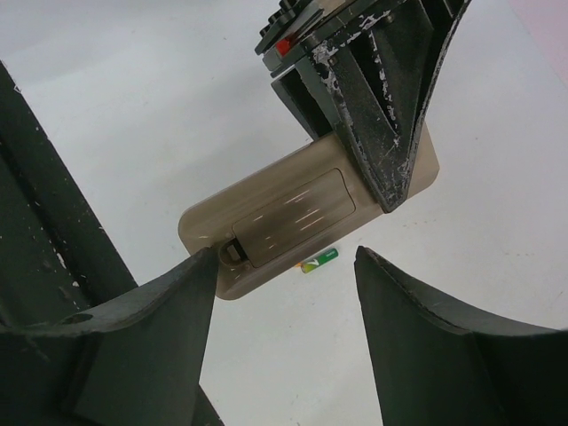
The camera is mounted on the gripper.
how much further does the gripper need to advance to be level with the green battery at pixel (311, 265)
Measure in centimetres.
About 10.9 cm, forward only.
Is the green battery at pixel (311, 265) leftwards compared to the claw? Reply YES or NO.
NO.
